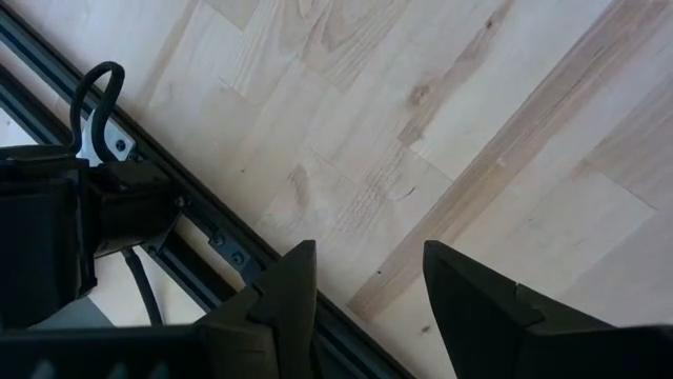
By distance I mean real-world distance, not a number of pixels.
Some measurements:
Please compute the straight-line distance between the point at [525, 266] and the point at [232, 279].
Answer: 214 millimetres
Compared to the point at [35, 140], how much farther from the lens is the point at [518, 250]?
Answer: 47 millimetres
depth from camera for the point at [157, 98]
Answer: 283 millimetres
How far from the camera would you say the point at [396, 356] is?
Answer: 248 millimetres
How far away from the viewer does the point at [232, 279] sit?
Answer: 276 millimetres
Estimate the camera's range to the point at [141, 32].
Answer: 280 millimetres
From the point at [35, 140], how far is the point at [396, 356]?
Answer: 254 millimetres
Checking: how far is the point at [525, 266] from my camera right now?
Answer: 213 millimetres
